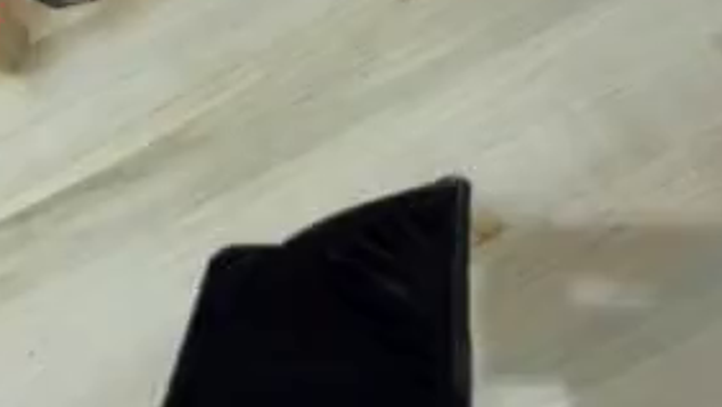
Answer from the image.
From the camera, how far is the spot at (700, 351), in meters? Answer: 0.467 m
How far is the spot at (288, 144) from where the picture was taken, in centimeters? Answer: 53.4 cm
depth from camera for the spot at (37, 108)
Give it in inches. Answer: 22.6 in
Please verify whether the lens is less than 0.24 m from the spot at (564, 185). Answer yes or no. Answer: no
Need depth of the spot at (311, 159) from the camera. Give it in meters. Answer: 0.530 m
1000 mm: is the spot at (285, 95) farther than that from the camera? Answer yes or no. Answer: no
